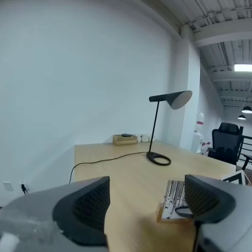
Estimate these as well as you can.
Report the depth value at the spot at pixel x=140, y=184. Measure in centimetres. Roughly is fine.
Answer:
~36 cm.
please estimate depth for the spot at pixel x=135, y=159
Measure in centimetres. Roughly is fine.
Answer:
~61 cm.
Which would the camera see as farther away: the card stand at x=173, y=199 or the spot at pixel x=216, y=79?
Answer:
The spot at pixel x=216, y=79.
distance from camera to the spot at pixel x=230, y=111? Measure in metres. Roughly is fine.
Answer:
~2.89 m.
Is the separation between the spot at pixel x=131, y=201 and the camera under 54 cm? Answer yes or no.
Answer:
Yes.
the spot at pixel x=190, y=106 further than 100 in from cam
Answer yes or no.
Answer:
No.
